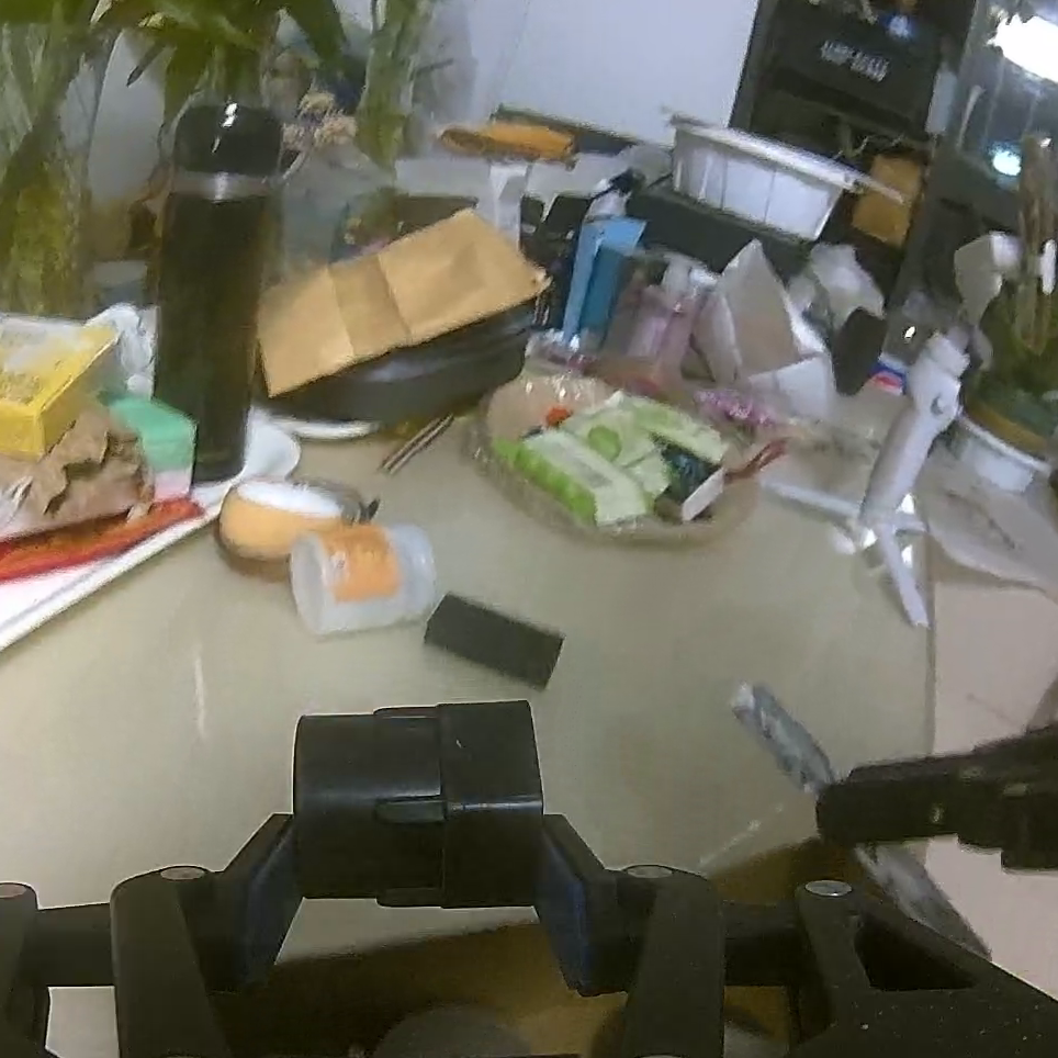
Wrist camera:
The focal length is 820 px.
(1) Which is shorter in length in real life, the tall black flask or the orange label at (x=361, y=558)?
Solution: the orange label
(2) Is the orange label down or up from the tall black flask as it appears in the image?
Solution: down
